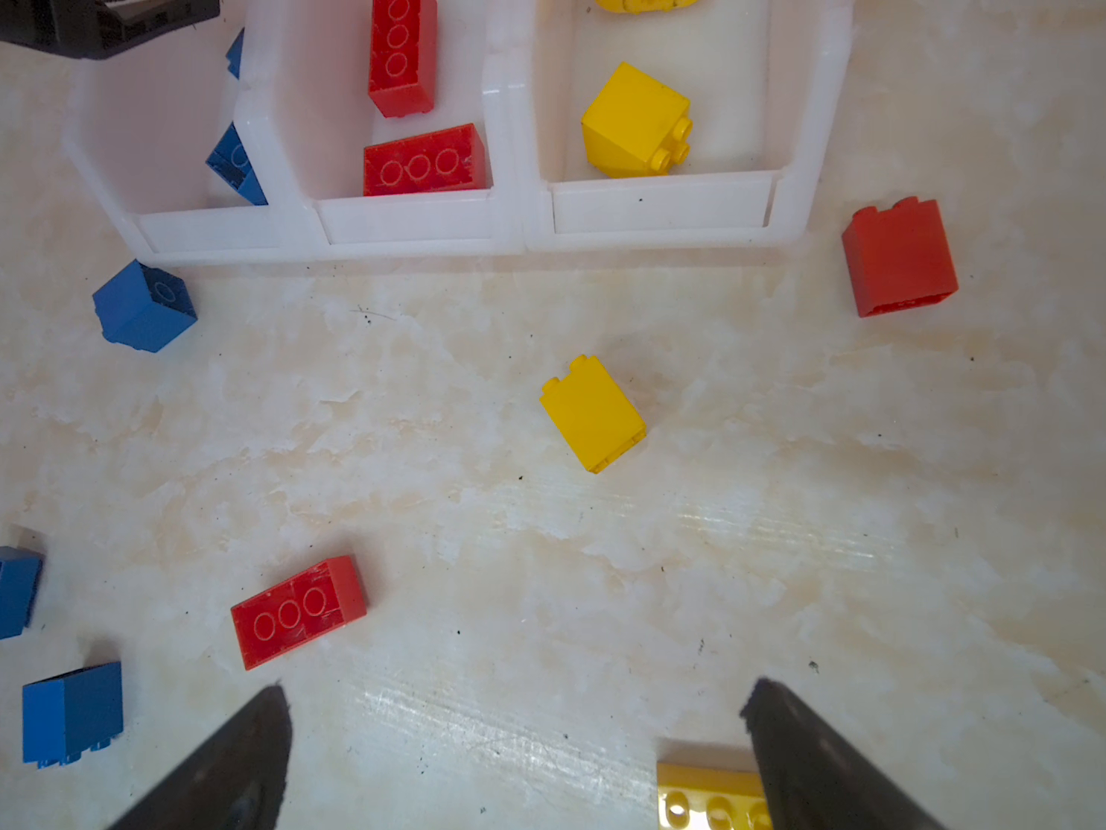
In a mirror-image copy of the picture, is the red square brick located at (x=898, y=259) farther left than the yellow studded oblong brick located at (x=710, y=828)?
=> yes
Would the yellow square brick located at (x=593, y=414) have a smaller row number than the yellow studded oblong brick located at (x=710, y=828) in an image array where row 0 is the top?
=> yes
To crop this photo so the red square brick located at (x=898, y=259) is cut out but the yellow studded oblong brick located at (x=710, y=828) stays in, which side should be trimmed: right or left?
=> right
